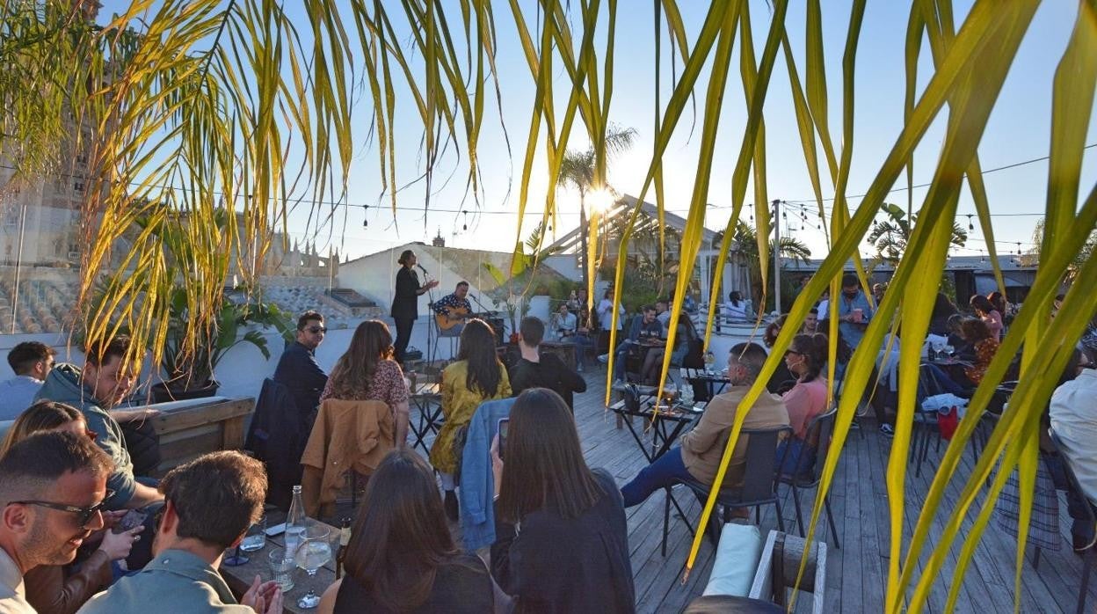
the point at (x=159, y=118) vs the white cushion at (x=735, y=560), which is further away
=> the white cushion at (x=735, y=560)
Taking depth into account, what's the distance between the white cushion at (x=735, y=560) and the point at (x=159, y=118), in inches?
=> ~92.5 in
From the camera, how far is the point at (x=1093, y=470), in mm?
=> ~3528 mm
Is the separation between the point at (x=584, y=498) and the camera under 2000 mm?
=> nope
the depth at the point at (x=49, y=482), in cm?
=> ~251.7 cm
